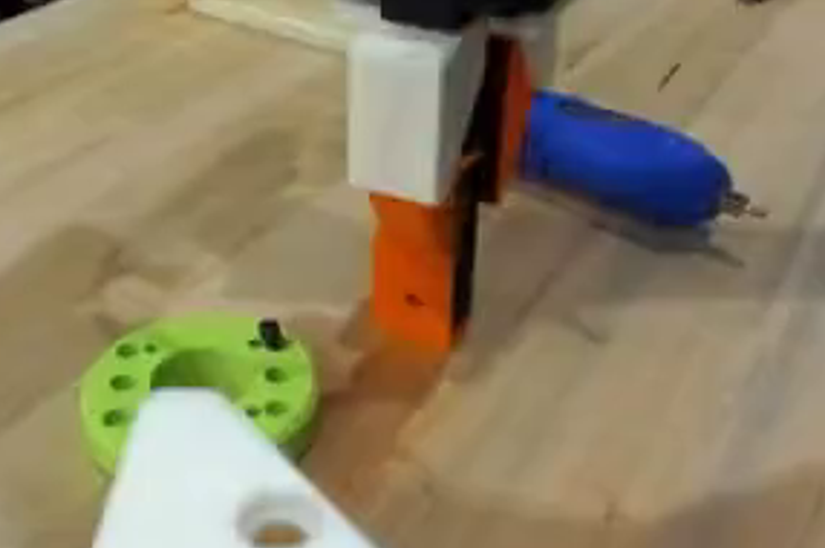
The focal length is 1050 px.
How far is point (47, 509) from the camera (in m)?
0.366
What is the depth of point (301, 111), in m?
0.629
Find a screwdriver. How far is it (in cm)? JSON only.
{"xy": [604, 154], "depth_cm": 52.2}
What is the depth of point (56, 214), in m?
0.523
